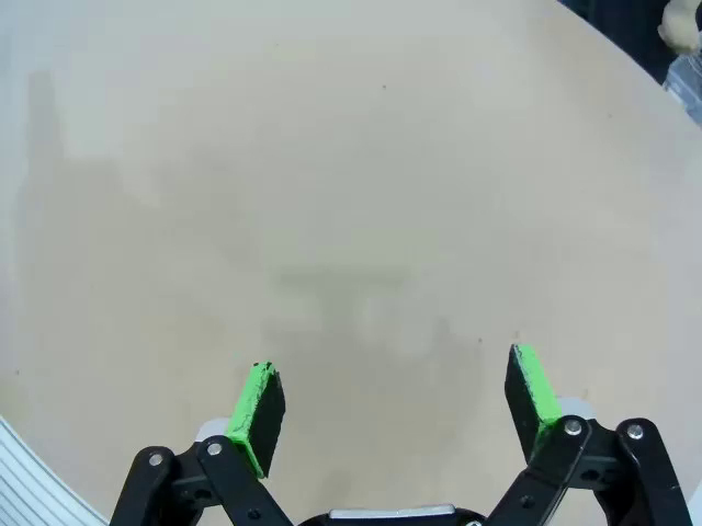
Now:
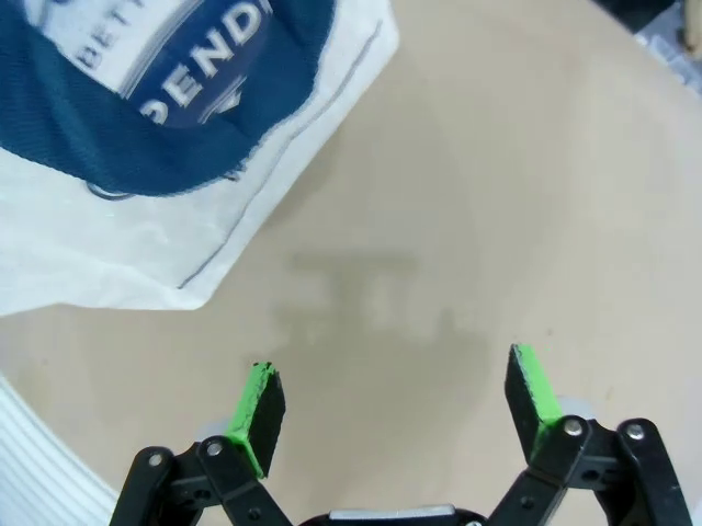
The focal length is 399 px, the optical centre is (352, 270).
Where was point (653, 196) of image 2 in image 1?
[624, 194]
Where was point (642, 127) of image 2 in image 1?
[611, 125]
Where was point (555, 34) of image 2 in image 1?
[519, 35]
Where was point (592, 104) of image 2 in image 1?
[558, 103]
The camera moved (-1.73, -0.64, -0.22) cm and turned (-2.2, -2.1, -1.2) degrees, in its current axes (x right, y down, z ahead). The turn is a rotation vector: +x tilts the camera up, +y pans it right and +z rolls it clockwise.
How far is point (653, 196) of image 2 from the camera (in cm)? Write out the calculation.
In image 1: (624, 194)
Lens distortion: too large to triangulate
Depth by eye ≈ 26.9 cm
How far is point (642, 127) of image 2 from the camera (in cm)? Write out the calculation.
In image 1: (611, 125)
Lens distortion: too large to triangulate
Depth by eye ≈ 27.2 cm
